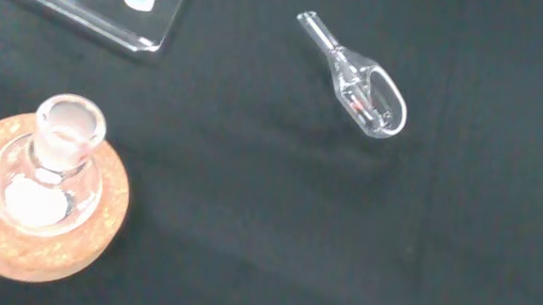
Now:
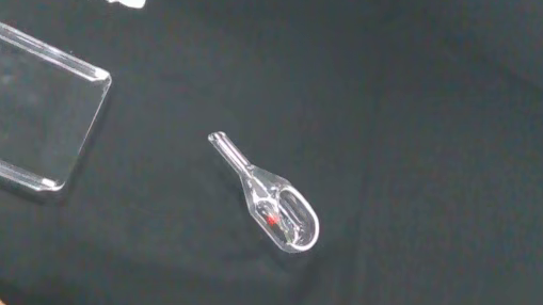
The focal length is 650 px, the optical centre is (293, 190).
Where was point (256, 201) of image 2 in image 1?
[342, 84]
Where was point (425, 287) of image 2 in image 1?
[506, 187]
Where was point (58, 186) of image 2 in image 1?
[154, 46]
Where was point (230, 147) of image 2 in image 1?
[320, 27]
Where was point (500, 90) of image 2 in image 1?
out of view
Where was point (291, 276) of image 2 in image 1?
[376, 161]
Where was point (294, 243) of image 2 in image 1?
[381, 128]
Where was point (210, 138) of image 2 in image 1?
[300, 17]
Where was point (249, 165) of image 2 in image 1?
[337, 46]
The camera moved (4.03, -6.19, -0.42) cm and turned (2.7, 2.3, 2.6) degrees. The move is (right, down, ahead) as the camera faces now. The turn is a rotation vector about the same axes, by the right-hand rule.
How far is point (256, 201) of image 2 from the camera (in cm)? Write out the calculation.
In image 1: (342, 84)
Lens distortion: small
With the camera's turn undone = (342, 84) rotated by (-2.7, -2.3, -2.6) degrees = (311, 114)
Disparity in y = 114 - 201 = -87 px
Pixels from centre = 114 - 190 = -76 px
Depth = (focal length · move down - pixels from centre · move ahead) / disparity = (650 · (-6.19) - (-76) · (-0.42)) / (-87) = (-4023.5 - 31.92) / (-87) = -4055.42 / (-87) = 46.6 cm
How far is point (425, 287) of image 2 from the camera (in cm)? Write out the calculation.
In image 1: (506, 187)
Lens distortion: small
With the camera's turn undone = (506, 187) rotated by (-2.7, -2.3, -2.6) degrees = (478, 209)
Disparity in y = 209 - 287 = -78 px
Pixels from centre = 209 - 190 = 19 px
Depth = (focal length · move down - pixels from centre · move ahead) / disparity = (650 · (-6.19) - 19 · (-0.42)) / (-78) = (-4023.5 - (-7.98)) / (-78) = -4015.52 / (-78) = 51.5 cm
